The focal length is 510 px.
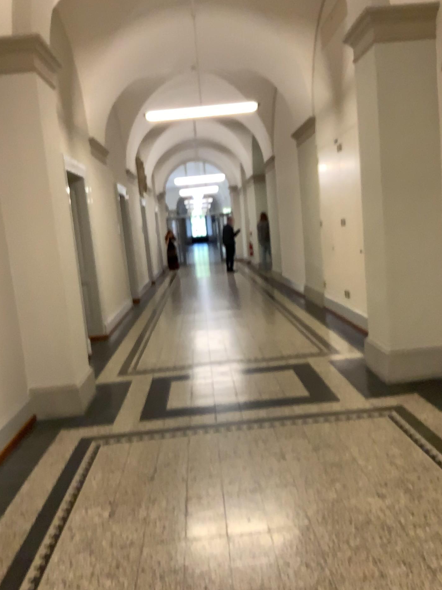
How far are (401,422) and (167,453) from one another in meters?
1.62

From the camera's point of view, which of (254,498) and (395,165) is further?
(395,165)

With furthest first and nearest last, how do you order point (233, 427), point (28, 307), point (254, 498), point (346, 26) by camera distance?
point (346, 26), point (28, 307), point (233, 427), point (254, 498)

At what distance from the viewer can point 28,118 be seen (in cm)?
397

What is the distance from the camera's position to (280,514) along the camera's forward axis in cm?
253

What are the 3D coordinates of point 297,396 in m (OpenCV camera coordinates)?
(0.64, 0.85, 4.24)

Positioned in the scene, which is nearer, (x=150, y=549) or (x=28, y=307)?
(x=150, y=549)

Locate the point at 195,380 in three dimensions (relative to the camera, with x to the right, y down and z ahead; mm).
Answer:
(-236, 800, 4783)

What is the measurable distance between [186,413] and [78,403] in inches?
39.0

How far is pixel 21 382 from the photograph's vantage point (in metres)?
4.05

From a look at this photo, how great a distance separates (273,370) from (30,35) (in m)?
3.51

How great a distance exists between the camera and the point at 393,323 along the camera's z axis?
4.40 m

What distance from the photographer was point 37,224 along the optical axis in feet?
13.4

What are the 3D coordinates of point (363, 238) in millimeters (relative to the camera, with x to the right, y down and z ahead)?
(1297, -514, 4637)

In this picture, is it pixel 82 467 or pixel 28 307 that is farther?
pixel 28 307

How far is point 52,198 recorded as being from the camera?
4.08 metres

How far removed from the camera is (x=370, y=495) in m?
2.64

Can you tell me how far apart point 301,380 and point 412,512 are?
2200mm

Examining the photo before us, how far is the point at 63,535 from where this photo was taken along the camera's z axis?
251 centimetres

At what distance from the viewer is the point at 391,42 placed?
406cm

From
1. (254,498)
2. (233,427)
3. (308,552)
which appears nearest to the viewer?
(308,552)

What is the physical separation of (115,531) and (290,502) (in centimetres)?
89

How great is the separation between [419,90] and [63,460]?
12.7 feet
